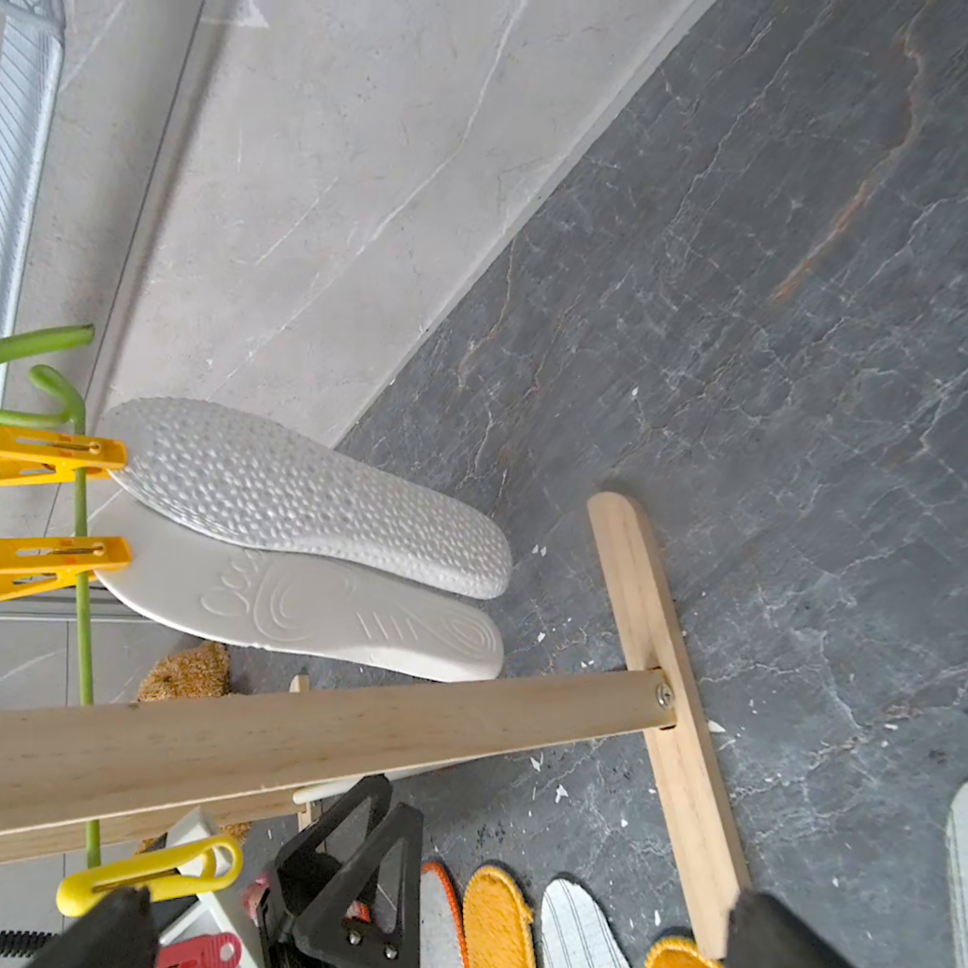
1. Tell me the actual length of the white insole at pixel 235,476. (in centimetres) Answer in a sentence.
In the real world, the longest dimension of the white insole at pixel 235,476 is about 23.3 cm.
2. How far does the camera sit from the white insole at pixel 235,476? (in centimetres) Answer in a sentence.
The white insole at pixel 235,476 is at a depth of 31.0 cm.
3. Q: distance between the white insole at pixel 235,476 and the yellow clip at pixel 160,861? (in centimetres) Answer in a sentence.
The vector from the white insole at pixel 235,476 to the yellow clip at pixel 160,861 has a length of 16.4 cm.
